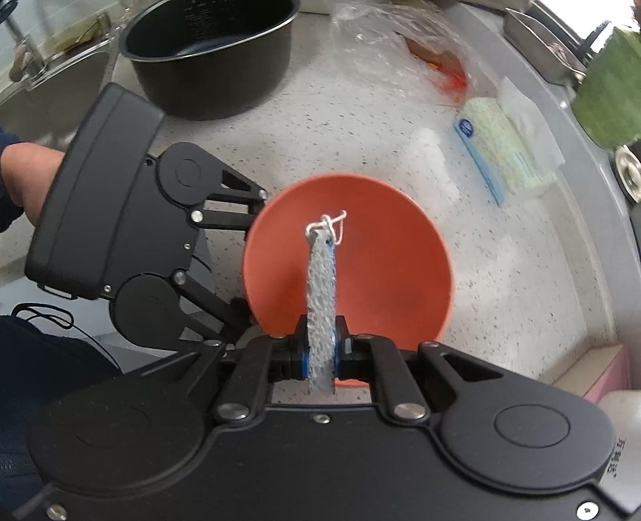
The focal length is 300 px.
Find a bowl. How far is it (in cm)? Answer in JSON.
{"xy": [381, 273], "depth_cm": 23.6}
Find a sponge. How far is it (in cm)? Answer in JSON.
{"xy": [321, 277], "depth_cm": 12.3}
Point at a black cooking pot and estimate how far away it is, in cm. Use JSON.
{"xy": [212, 52], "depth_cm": 20.6}
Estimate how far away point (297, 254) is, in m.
0.228
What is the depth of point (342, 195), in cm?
21.5
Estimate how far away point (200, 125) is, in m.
0.310
